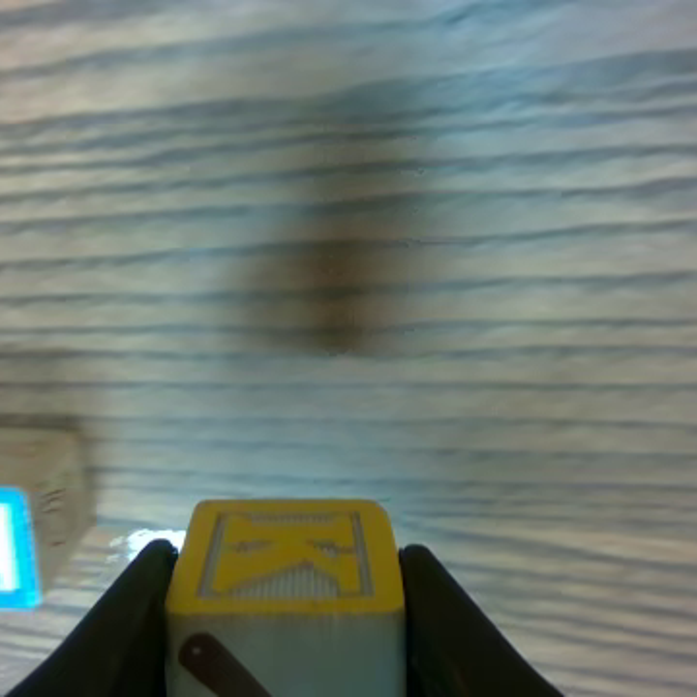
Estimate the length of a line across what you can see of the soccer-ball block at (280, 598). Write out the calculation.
Physical size ≈ 3.0 cm
Edges: (167, 598), (403, 598)
Size in pixels = 403 - 167 = 236 px
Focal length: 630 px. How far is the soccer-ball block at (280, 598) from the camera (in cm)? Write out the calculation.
Depth = focal length × physical size / size in pixels = 630 × 3.0 / 236 = 8.0 cm
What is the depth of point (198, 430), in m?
0.16
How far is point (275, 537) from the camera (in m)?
0.09
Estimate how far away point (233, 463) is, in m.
0.16
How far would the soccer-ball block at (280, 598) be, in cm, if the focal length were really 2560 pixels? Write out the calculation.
Depth = focal length × physical size / size in pixels = 2560 × 3.0 / 236 = 32.5 cm
